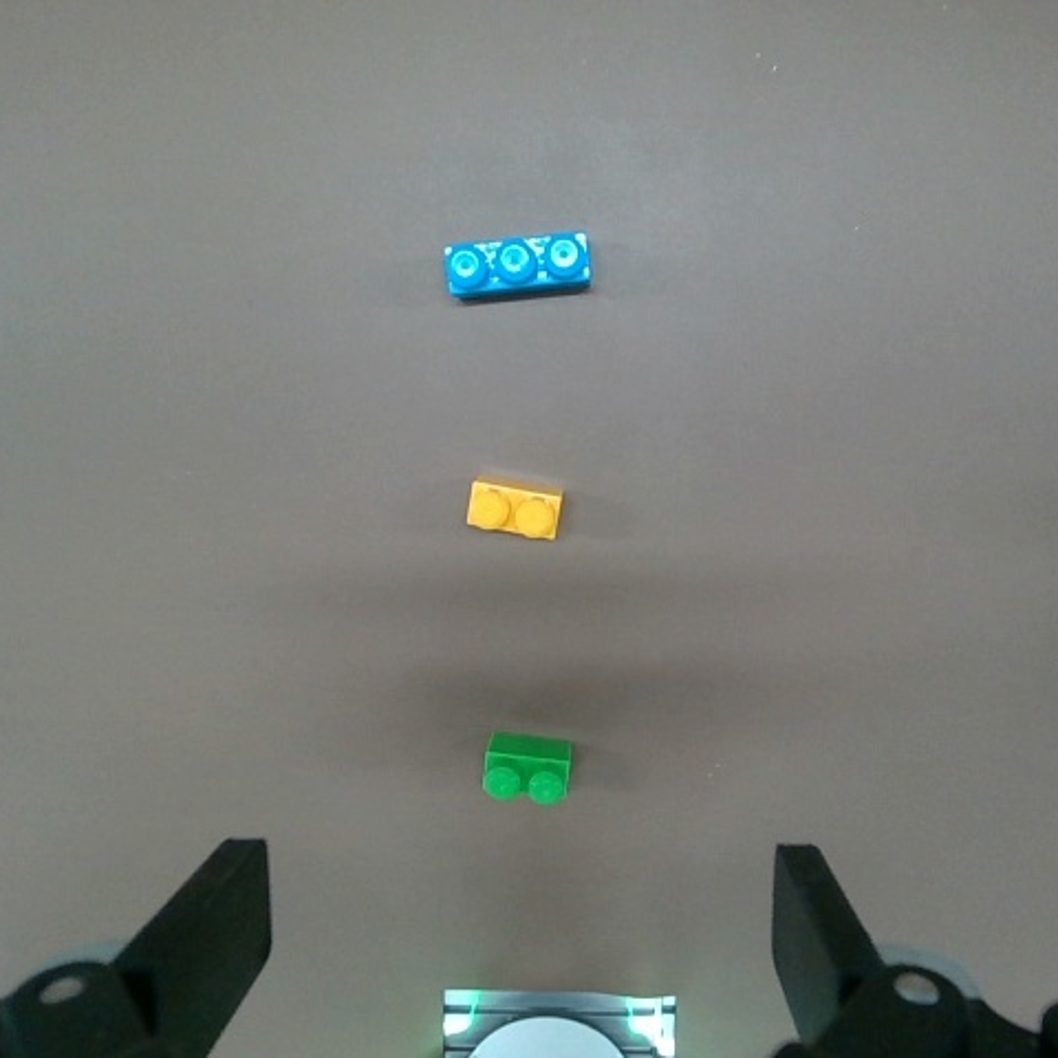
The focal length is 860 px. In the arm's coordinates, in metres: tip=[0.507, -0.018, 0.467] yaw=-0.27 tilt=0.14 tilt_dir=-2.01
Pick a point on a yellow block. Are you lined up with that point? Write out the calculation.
Yellow block: pixel (516, 508)
Where the gripper would land: (580, 477)
Gap right in the image: about -0.044 m
Gap up in the image: about -0.015 m
Image right, in the arm's axes = (cos(yaw), sin(yaw)) = (cos(-0.27), sin(-0.27)) = (0.964, -0.267)
Image up, in the arm's axes = (-sin(yaw), cos(yaw)) = (0.267, 0.964)
Move = gap right * image right + gap up * image up = -0.044 * (0.964, -0.267) + (-0.015) * (0.267, 0.964) = (-0.046, -0.003) m
New position = tip + move = (0.507, -0.018) + (-0.046, -0.003) = (0.461, -0.021) m
Length of the move = sqrt((-0.046)^2 + (-0.003)^2) = 0.046 m
Lined up (within 0.02 m)? 0.046 >= 0.02, so no
